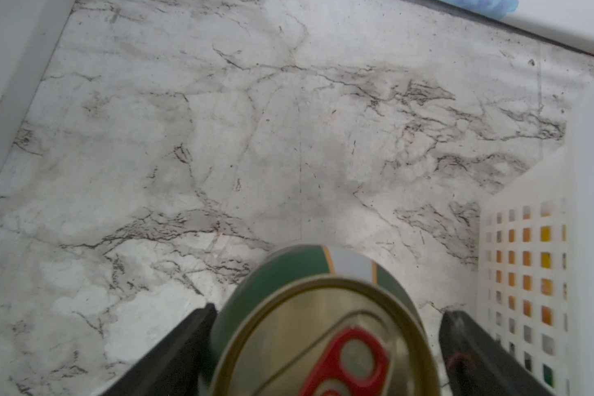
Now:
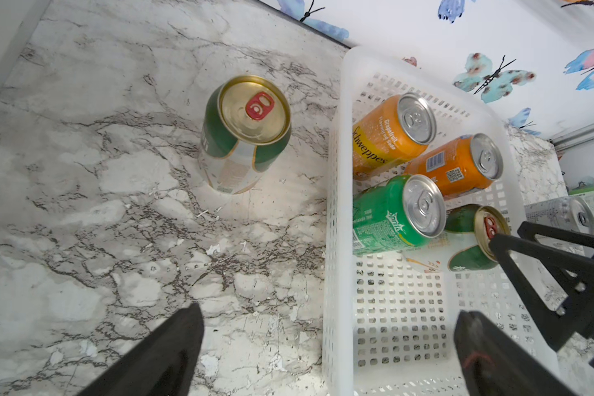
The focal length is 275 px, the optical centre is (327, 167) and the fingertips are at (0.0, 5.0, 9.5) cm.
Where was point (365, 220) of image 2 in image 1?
out of view
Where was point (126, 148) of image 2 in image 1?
[144, 281]
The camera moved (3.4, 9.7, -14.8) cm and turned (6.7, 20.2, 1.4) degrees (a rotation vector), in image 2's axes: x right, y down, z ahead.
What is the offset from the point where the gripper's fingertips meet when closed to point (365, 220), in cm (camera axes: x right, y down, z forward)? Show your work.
Match in image 1: out of view, so can't triangulate
Estimated depth ≈ 26.0 cm
Right of the camera ≈ 3.6 cm
Down from the camera ≈ 4.7 cm
From the fingertips = (right, down, depth) - fingertips = (3.6, 4.7, 26.0) - (0.0, 5.0, 9.5) = (3.6, -0.3, 16.5) cm
Between the fingers? no
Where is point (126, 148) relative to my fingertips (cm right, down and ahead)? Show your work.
Match in image 1: (144, 281)
Lens distortion: small
With the camera's turn undone = (144, 281) rotated by (-6.7, -20.2, -1.4) degrees = (-71, 390)
Shift in y = 390 - 148 = 242 px
Pixels from centre = 390 - 167 = 223 px
Depth = (focal length · move down - pixels from centre · move ahead) / shift = (275 · 9.7 - 223 · (-14.8)) / 242 = (2667.5 - (-3300.4)) / 242 = 5967.9 / 242 = 24.7 cm
Right of the camera = (x - centre x) · depth / focal length = (126 - 327) · 24.7 / 275 = -18.1 cm
Down from the camera = (y - centre y) · depth / focal length = (148 - 167) · 24.7 / 275 = -1.7 cm
From the fingertips = (right, down, depth) - fingertips = (-18.1, -1.7, 24.7) - (0.0, 5.0, 9.5) = (-18.1, -6.7, 15.2) cm
Between the fingers? no
